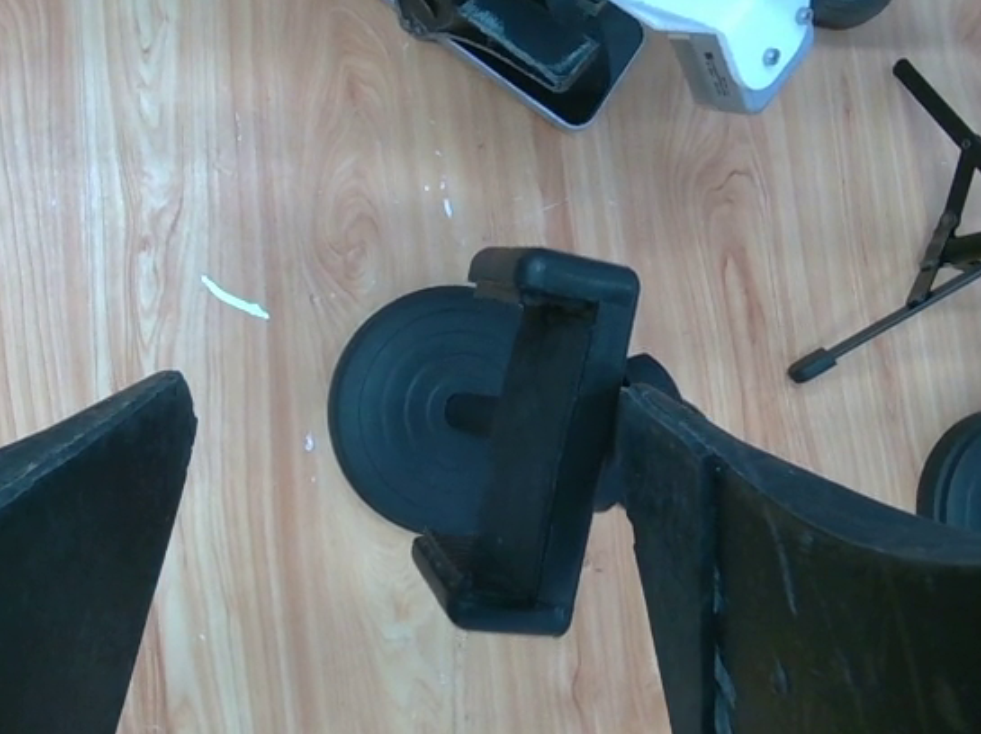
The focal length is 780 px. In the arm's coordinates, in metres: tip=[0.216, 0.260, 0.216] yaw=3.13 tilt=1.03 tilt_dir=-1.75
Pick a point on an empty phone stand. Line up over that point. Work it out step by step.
Empty phone stand: pixel (540, 432)
Spot straight below the gripper: (308, 399)
Offset right in the picture ≈ 0.028 m
Offset up in the picture ≈ -0.008 m
Picture right, in the arm's axes = (cos(yaw), sin(yaw)) = (cos(3.13), sin(3.13)) = (-1.000, 0.012)
Picture up, in the arm's axes = (-sin(yaw), cos(yaw)) = (-0.012, -1.000)
Move = offset right × picture right + offset up × picture up = 0.028 × (-1.000, 0.012) + (-0.008) × (-0.012, -1.000) = (-0.028, 0.008) m
Goal = tip + move = (0.216, 0.260) + (-0.028, 0.008) = (0.188, 0.268) m
Length of the move = √((-0.028)² + 0.008²) = 0.029 m
Lined up to begin with (within 0.02 m)? 0.029 ≥ 0.02, so no
